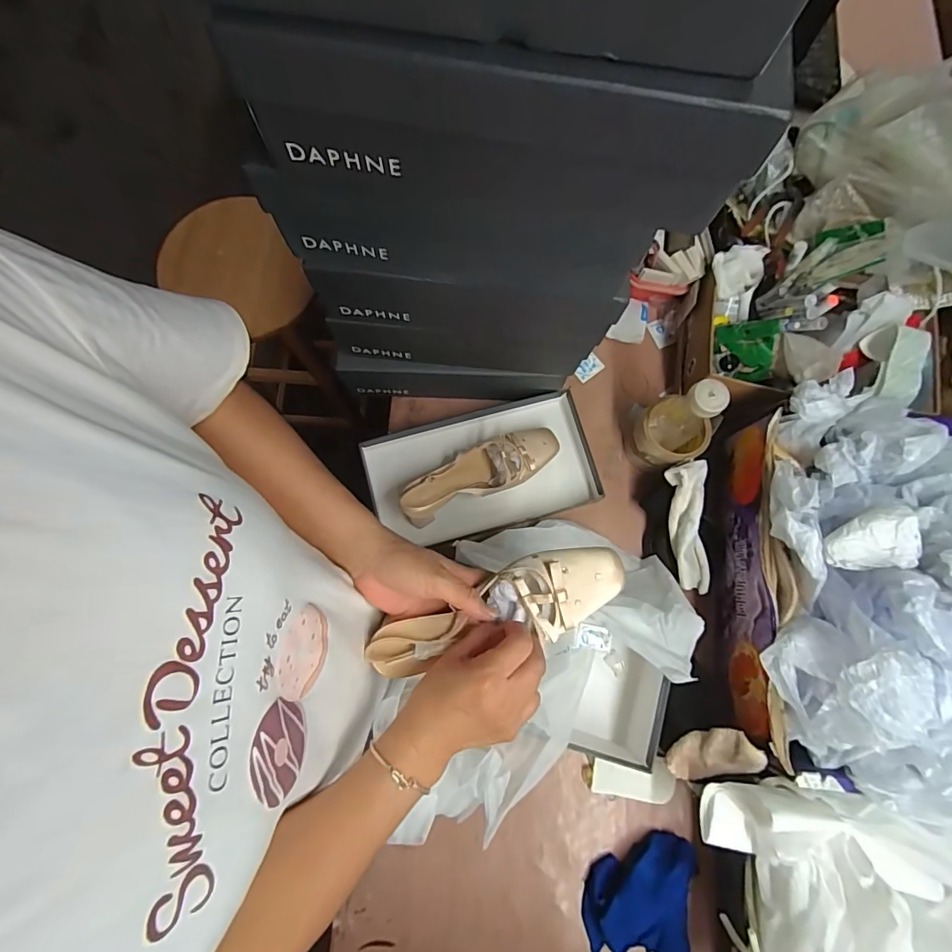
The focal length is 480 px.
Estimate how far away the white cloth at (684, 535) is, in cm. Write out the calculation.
Opposite edges: (686, 463), (689, 591)
Actual size parallel to the image plane ≈ 16.4 cm
Size in pixels = √((689 − 686)² + (591 − 463)²) = 128 px
Distance = focal length × actual size ÷ size in pixels = 480 × 16.4 ÷ 128 = 61.5 cm
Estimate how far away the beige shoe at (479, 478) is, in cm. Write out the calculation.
Opposite edges: (399, 507), (557, 438)
Actual size parallel to the image plane ≈ 22.8 cm
Size in pixels = √((557 − 399)² + (507 − 438)²) = 172 px
Distance = focal length × actual size ÷ size in pixels = 480 × 22.8 ÷ 172 = 63.6 cm
